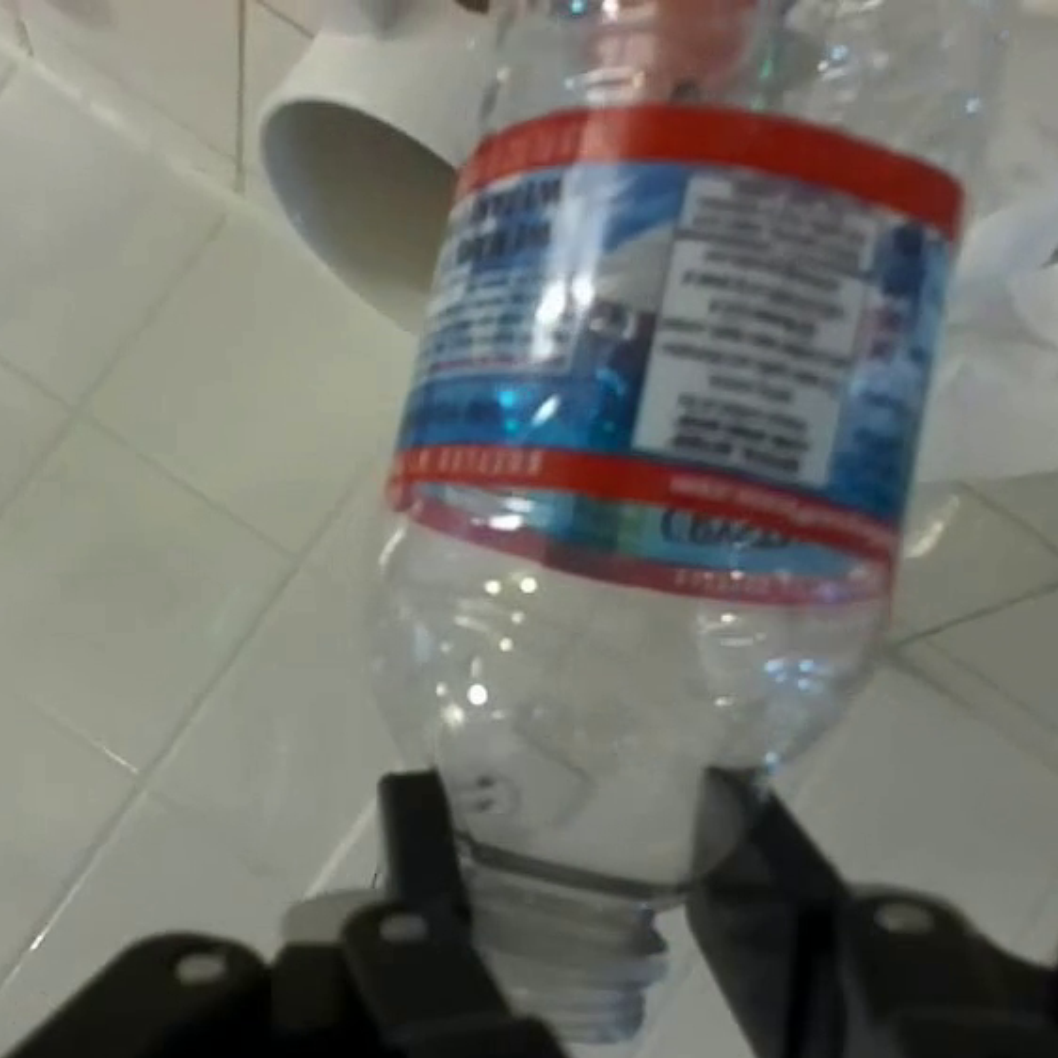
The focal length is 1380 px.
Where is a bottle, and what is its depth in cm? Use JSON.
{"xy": [656, 448], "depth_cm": 13.5}
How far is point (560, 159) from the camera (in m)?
0.14
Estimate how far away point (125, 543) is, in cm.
56.1
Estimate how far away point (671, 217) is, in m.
0.13
